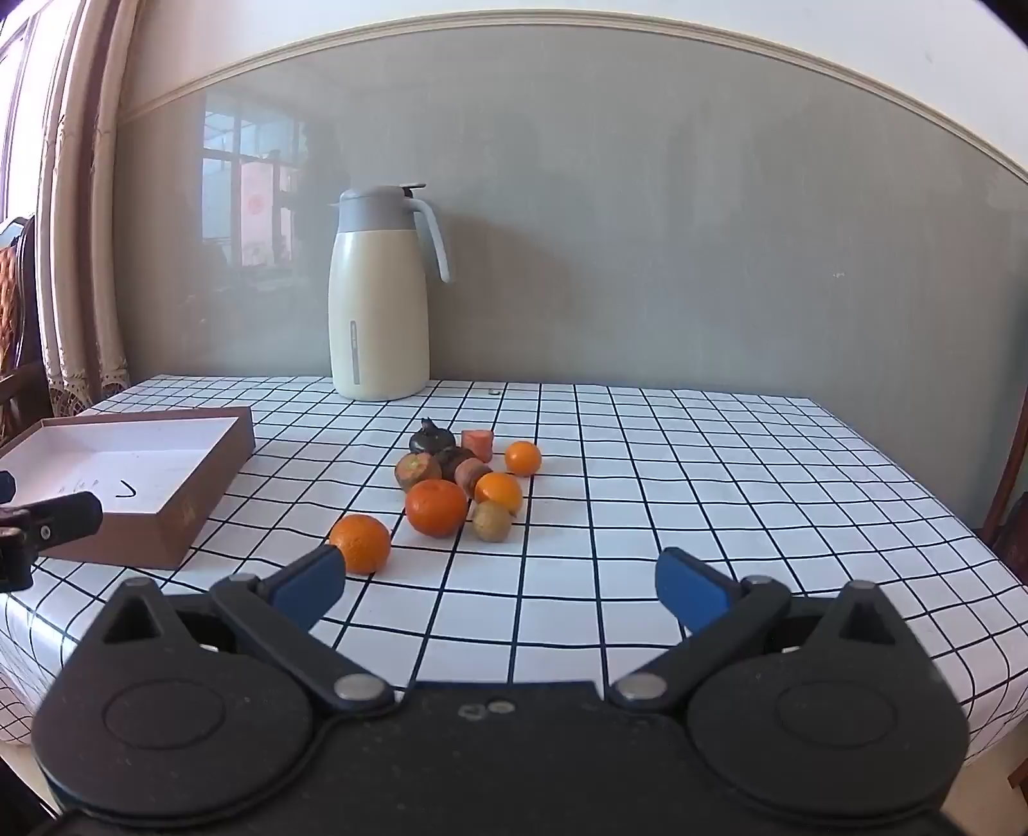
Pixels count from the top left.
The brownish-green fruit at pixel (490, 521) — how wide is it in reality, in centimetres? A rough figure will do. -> 3
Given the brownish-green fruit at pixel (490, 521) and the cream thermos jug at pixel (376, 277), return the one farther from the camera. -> cream thermos jug
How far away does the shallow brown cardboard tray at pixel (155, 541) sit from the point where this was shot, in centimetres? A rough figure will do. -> 26
